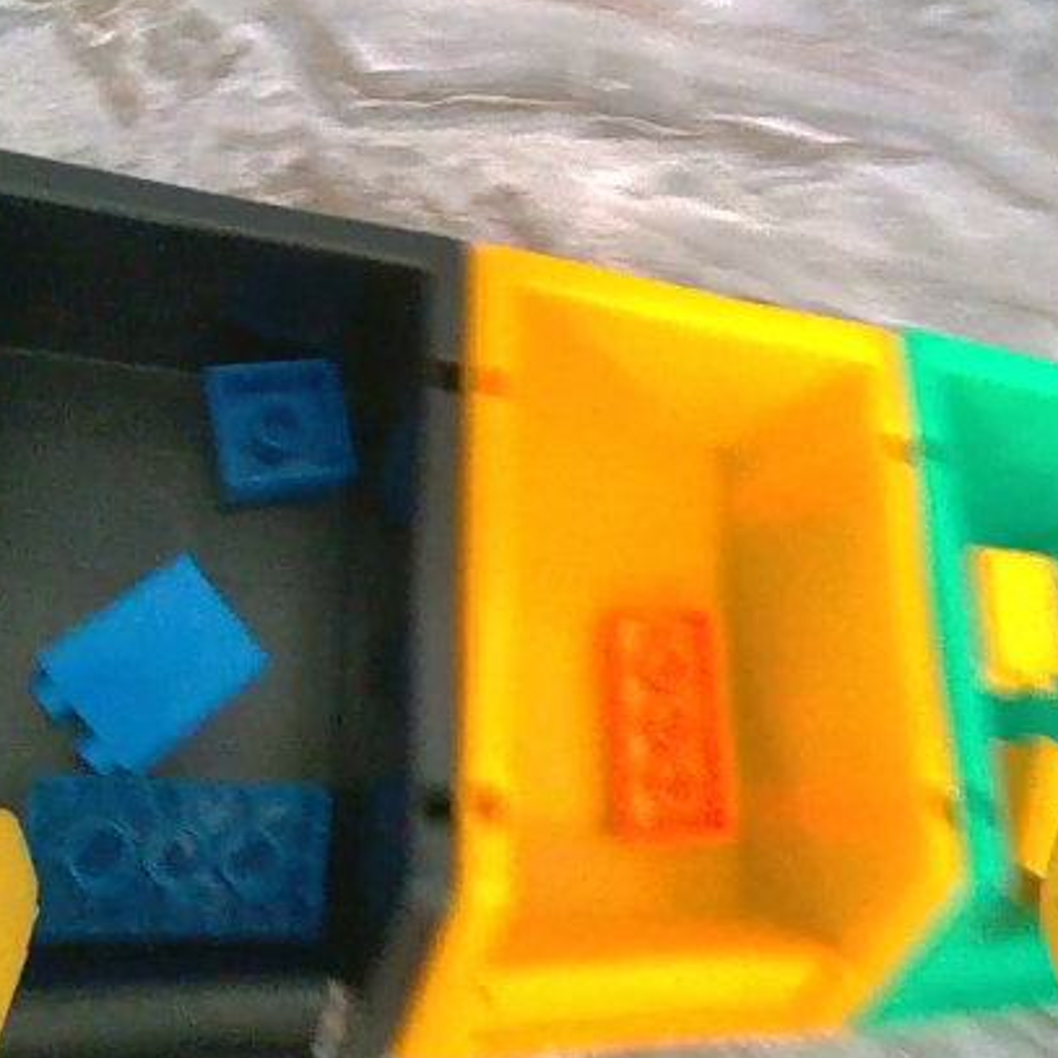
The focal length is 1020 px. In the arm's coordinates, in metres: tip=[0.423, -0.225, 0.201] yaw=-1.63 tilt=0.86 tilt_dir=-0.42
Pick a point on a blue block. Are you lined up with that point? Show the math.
Blue block: pixel (141, 861)
Where the gripper would land, going straight down: (277, 857)
Gap right in the image: about -0.029 m
Gap up in the image: about -0.002 m
Image right, in the arm's axes = (cos(yaw), sin(yaw)) = (cos(-1.63), sin(-1.63)) = (-0.059, -0.998)
Image up, in the arm's axes = (-sin(yaw), cos(yaw)) = (0.998, -0.059)
Move = gap right * image right + gap up * image up = -0.029 * (-0.059, -0.998) + (-0.002) * (0.998, -0.059) = (0.000, 0.029) m
Goal = tip + move = (0.423, -0.225) + (0.000, 0.029) = (0.423, -0.196) m
Length of the move = sqrt(0.000^2 + 0.029^2) = 0.029 m
Lined up (within 0.02 m)? 0.029 >= 0.02, so no
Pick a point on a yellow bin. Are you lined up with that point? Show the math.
Yellow bin: pixel (684, 448)
Where the gripper would land, going straight down: (277, 857)
Gap right in the image: about 0.119 m
Gap up in the image: about 0.122 m
Image right, in the arm's axes = (cos(yaw), sin(yaw)) = (cos(-1.63), sin(-1.63)) = (-0.059, -0.998)
Image up, in the arm's axes = (-sin(yaw), cos(yaw)) = (0.998, -0.059)
Move = gap right * image right + gap up * image up = 0.119 * (-0.059, -0.998) + 0.122 * (0.998, -0.059) = (0.115, -0.126) m
Goal = tip + move = (0.423, -0.225) + (0.115, -0.126) = (0.538, -0.351) m
Length of the move = sqrt(0.115^2 + (-0.126)^2) = 0.171 m
Lined up (within 0.02 m)? 0.171 >= 0.02, so no
